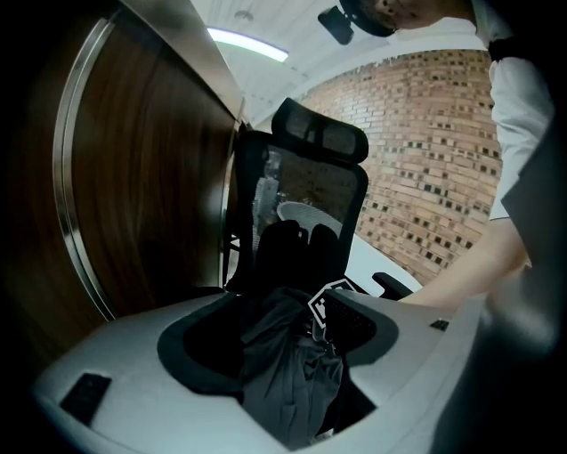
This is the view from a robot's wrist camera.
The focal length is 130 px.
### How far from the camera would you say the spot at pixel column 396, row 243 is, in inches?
33.6

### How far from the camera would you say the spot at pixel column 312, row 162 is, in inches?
17.5

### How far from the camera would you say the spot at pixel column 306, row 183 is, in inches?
18.1

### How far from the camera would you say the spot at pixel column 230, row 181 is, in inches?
15.5

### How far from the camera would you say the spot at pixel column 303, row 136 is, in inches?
15.2

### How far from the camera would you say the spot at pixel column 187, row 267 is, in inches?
10.1

